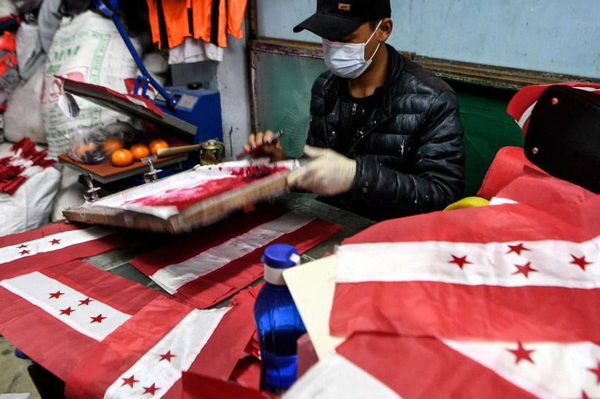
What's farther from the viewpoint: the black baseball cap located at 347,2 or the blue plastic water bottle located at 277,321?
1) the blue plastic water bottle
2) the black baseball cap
2) the black baseball cap
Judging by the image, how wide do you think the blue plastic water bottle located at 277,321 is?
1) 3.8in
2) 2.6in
2) 2.6in
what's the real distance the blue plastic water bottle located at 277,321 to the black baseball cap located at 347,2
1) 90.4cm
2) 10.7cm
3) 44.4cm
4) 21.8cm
1) 90.4cm
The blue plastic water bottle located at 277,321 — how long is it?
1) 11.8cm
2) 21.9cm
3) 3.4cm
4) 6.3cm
2) 21.9cm
